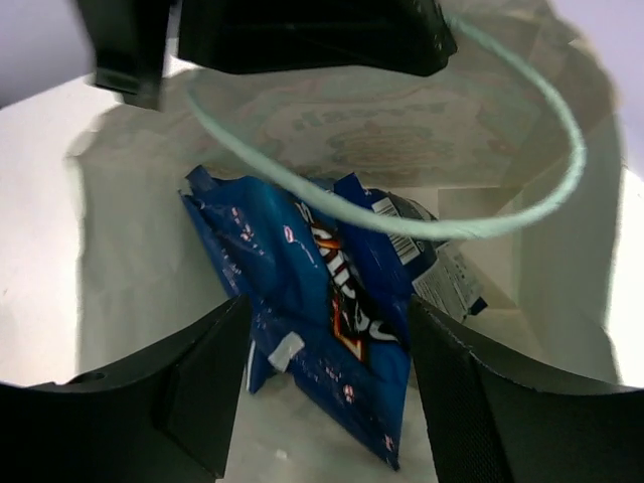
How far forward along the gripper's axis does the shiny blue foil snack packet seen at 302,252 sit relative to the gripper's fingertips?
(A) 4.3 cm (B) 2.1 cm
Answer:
A
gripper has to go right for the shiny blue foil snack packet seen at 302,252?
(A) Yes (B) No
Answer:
B
